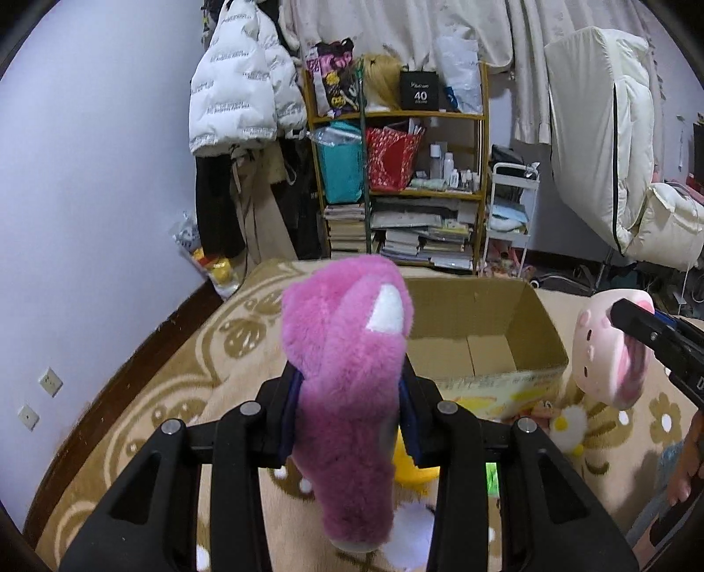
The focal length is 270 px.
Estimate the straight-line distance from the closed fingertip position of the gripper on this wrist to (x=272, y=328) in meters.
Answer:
0.351

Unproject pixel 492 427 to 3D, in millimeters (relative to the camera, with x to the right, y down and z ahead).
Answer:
(44, 43, 66)

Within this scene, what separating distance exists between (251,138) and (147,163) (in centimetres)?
55.1

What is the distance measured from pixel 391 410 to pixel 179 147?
134.8 cm

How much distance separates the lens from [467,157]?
1.052 meters

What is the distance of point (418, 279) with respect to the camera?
332mm

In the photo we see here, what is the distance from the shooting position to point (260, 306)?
52.5 cm

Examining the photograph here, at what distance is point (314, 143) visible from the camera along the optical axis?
0.951 metres

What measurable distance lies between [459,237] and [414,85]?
0.660 metres

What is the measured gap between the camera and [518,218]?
3.072 feet

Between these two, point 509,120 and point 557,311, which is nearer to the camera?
point 557,311

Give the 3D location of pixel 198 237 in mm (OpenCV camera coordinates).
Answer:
(-645, -214, 1033)

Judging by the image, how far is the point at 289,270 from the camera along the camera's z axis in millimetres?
634

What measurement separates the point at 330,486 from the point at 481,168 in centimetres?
113.8

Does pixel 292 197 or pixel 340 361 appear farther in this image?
pixel 292 197

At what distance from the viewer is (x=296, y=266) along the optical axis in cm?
64.4

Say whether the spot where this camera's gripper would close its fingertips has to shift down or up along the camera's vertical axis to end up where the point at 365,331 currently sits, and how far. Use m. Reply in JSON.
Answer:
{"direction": "up", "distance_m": 0.022}

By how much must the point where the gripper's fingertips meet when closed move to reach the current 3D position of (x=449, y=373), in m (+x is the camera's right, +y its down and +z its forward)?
(0.139, 0.083, 0.211)

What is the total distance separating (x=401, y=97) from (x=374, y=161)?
293 mm

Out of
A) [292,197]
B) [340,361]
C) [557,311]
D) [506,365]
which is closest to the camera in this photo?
[340,361]

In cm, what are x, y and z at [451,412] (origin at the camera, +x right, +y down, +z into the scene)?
(3.2, 3.9, 7.3)

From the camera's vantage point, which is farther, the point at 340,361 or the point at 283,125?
the point at 283,125

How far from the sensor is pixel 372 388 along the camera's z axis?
77mm

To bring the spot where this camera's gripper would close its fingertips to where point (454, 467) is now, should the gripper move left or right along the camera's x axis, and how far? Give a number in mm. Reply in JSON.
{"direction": "right", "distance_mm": 25}

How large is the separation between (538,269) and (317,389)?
1551 millimetres

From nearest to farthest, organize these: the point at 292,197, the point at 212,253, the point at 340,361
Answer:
the point at 340,361
the point at 212,253
the point at 292,197

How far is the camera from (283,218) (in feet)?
3.848
